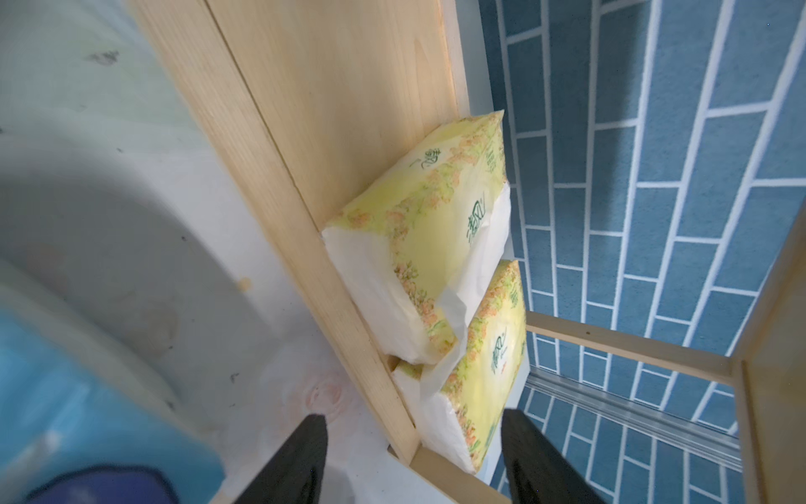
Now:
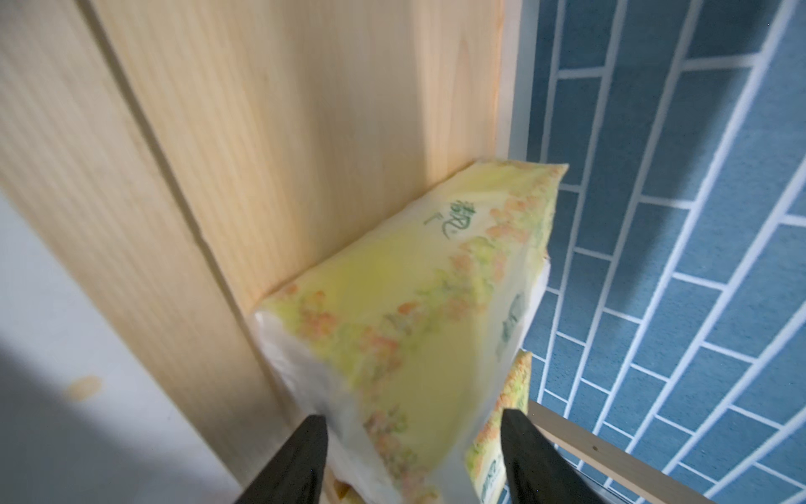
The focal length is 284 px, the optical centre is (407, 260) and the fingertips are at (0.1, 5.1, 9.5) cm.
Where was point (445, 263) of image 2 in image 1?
[423, 178]
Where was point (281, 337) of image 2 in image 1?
[343, 237]
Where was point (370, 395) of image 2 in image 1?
[394, 249]
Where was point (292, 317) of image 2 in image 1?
[345, 223]
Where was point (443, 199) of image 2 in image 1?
[420, 151]
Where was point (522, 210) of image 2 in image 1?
[470, 144]
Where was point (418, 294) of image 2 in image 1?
[411, 194]
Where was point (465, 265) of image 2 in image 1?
[435, 177]
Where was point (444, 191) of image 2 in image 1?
[420, 146]
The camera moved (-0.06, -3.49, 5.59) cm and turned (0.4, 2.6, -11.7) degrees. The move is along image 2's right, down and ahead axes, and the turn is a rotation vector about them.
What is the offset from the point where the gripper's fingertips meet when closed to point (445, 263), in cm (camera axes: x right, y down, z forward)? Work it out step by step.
In image 1: (423, 178)
Lens distortion: small, but non-square pixels can throw off triangulation
Depth by eye ≈ 9.1 cm
Right of the camera = (x - centre x) × depth / focal length = (445 - 407) × 9.1 / 284 = 1.2 cm
Down from the camera = (y - centre y) × depth / focal length = (263 - 260) × 9.1 / 284 = 0.1 cm
From the fingertips = (right, down, depth) - fingertips = (1.2, 0.1, 9.1) - (0.1, 5.1, 9.5) = (1.1, -5.0, -0.4) cm
Between the fingers? no
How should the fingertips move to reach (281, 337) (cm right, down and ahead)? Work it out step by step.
In image 1: (343, 237)
Lens distortion: small
Corrected for the turn = (343, 237) rotated by (-0.4, -2.6, 11.7) degrees = (335, 225)
Shift in y = 225 - 337 = -112 px
Pixels from centre = 225 - 260 = -35 px
Depth = (focal length × move down - pixels from centre × move ahead) / shift = (284 × (-3.49) - (-35) × 5.59) / (-112) = (-991.16 - (-195.65)) / (-112) = -795.51 / (-112) = 7.1 cm
Right of the camera = (x - centre x) × depth / focal length = (281 - 407) × 7.1 / 284 = -3.1 cm
Down from the camera = (y - centre y) × depth / focal length = (337 - 260) × 7.1 / 284 = 1.9 cm
From the fingertips = (right, down, depth) - fingertips = (-3.1, 1.9, 7.1) - (0.1, 5.1, 9.5) = (-3.2, -3.2, -2.4) cm
Between the fingers? no
